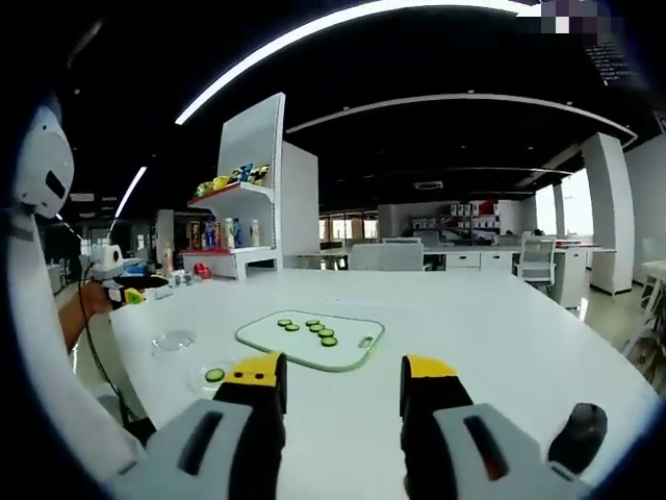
(1) dist the point at [507, 213] to the point at [290, 396]? Report lengths in cm. No need to be exact. Just the number.
Solution: 647
(2) camera to the lid at [173, 340] distance pls
Report lengths in cm. No need to be exact. Just the number.
Solution: 34
(3) Work out whether the board at [310, 341] or the dish at [213, 377] is the more distant one.
Solution: board
(4) Estimate depth: the point at [237, 156]. Report lengths in cm. No need to be exact. Just the number.
Solution: 150
(5) Order the point at [507, 213] and the point at [306, 153] by distance to the camera: which is closest?
Solution: point at [306, 153]
